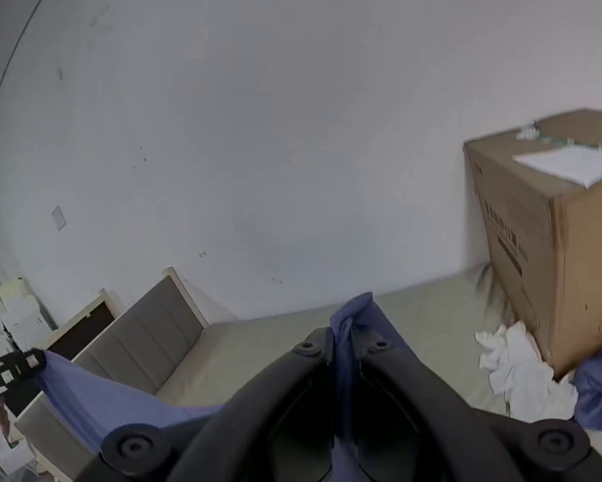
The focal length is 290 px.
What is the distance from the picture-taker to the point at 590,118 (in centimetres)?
53.7

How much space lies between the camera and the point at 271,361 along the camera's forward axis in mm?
1076

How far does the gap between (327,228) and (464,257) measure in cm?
57.0

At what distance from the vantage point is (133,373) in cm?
109.0

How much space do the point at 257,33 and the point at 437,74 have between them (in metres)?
0.674

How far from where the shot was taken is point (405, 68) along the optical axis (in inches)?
31.29

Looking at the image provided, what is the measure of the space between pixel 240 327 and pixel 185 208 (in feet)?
2.118

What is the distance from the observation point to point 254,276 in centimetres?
135.8

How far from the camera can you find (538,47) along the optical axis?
0.594 m

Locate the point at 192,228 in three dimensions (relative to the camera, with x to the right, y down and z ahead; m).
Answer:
(-0.531, -0.051, 1.351)

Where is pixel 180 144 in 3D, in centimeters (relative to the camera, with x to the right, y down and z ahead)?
(-54.7, -41.2, 117.2)

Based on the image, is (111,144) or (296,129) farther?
(111,144)

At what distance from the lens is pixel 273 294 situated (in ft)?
4.506

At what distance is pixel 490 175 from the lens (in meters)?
0.654

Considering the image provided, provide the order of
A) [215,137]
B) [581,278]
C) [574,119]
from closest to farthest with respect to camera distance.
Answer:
1. [581,278]
2. [574,119]
3. [215,137]

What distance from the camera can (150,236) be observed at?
147.3 centimetres

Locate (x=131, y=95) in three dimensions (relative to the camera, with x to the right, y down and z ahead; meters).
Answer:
(-0.859, -0.667, 1.144)

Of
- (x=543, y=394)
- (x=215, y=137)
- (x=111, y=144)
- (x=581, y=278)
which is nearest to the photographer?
(x=581, y=278)

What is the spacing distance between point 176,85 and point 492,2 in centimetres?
129.0

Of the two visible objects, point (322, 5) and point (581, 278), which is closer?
point (581, 278)

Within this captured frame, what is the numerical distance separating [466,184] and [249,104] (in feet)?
2.872

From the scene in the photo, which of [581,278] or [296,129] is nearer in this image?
[581,278]

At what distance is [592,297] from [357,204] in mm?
831
